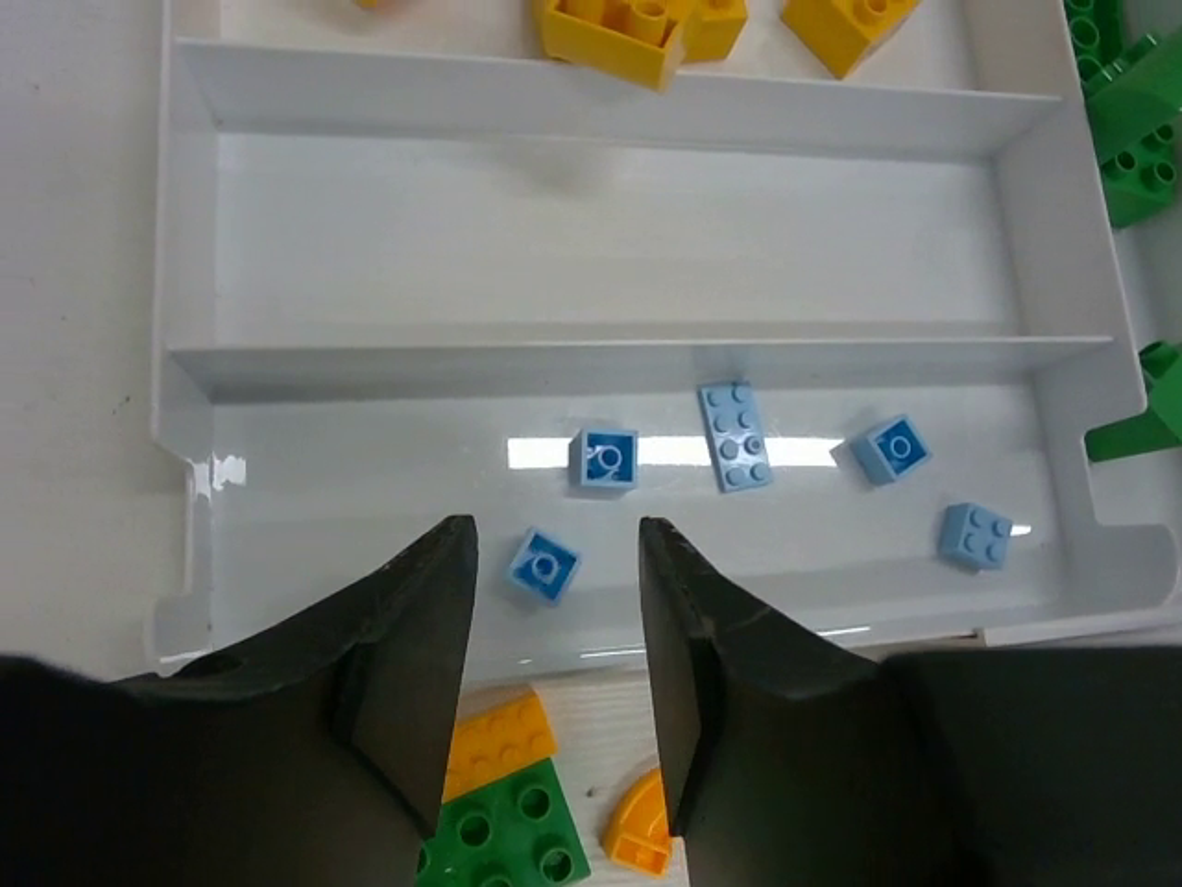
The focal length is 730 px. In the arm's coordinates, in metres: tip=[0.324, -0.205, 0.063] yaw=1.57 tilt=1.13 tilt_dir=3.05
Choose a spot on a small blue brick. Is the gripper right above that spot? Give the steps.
Small blue brick: at (974, 536)
Where the gripper would land: (539, 553)
Gap right in the image ≈ 0.130 m
Gap up in the image ≈ 0.006 m
Image right, in the arm's axes = (cos(yaw), sin(yaw)) = (cos(1.57), sin(1.57)) = (0.001, 1.000)
Image up, in the arm's axes = (-sin(yaw), cos(yaw)) = (-1.000, 0.001)
Move = gap right · image right + gap up · image up = 0.130 · (0.001, 1.000) + 0.006 · (-1.000, 0.001) = (-0.006, 0.130) m
Goal = tip + move = (0.324, -0.205) + (-0.006, 0.130) = (0.318, -0.075) m
Length of the move = √((-0.006)² + 0.130²) = 0.130 m
Lined up (within 0.02 m)? 0.130 ≥ 0.02, so no
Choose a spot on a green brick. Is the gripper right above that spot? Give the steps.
Green brick: at (503, 836)
Where the gripper would land: (539, 553)
Gap right in the image ≈ -0.008 m
Gap up in the image ≈ -0.071 m
Image right, in the arm's axes = (cos(yaw), sin(yaw)) = (cos(1.57), sin(1.57)) = (0.001, 1.000)
Image up, in the arm's axes = (-sin(yaw), cos(yaw)) = (-1.000, 0.001)
Move = gap right · image right + gap up · image up = -0.008 · (0.001, 1.000) + (-0.071) · (-1.000, 0.001) = (0.071, -0.008) m
Goal = tip + move = (0.324, -0.205) + (0.071, -0.008) = (0.395, -0.213) m
Length of the move = √(0.071² + (-0.008)²) = 0.071 m
Lined up (within 0.02 m)? 0.071 ≥ 0.02, so no
